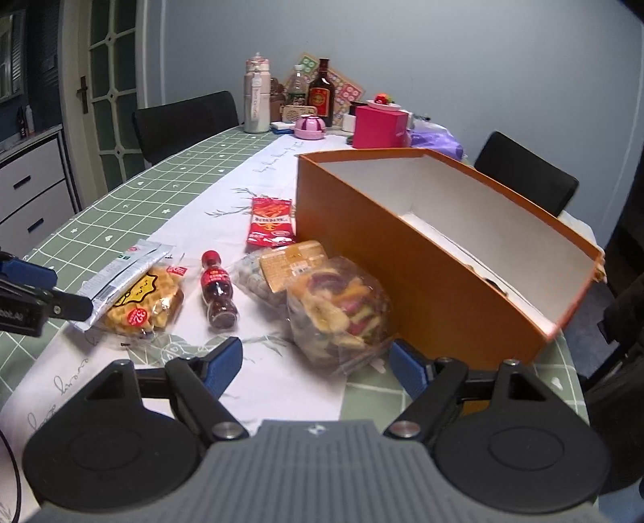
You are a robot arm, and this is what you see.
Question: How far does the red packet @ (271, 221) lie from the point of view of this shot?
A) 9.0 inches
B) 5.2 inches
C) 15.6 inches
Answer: C) 15.6 inches

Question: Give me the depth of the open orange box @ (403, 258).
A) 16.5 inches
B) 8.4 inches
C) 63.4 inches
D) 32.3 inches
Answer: B) 8.4 inches

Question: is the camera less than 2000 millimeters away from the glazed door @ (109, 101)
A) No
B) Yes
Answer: B) Yes

